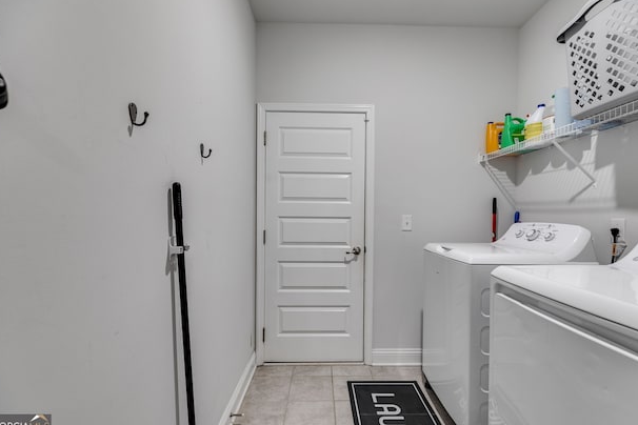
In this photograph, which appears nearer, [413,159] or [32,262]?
[32,262]

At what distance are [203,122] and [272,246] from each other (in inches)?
51.5

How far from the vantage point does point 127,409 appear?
901mm

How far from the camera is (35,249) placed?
2.03 feet

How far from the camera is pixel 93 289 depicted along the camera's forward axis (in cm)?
77

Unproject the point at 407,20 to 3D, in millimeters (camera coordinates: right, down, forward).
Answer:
(680, -1467, 2507)

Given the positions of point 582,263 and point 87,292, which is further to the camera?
point 582,263

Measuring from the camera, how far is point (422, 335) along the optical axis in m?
2.46

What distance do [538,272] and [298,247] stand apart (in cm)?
173

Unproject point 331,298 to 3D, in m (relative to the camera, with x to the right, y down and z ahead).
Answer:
(0.10, 0.68, 2.62)

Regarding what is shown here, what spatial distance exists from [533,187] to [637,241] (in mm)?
871

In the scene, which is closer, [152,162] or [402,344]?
[152,162]

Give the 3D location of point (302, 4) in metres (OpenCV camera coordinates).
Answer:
(-0.12, -1.48, 2.34)

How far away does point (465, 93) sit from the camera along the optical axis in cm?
258

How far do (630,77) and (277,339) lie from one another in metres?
2.54

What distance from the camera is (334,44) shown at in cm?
258

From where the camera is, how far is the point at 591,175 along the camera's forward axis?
184 centimetres

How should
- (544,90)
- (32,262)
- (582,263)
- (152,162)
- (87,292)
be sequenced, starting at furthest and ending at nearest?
(544,90), (582,263), (152,162), (87,292), (32,262)

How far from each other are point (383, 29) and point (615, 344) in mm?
2516

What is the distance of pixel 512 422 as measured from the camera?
1.16 meters

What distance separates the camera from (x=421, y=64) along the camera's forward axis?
2.59m

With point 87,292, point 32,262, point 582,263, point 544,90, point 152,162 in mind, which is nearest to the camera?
point 32,262

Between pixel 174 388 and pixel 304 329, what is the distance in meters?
1.54
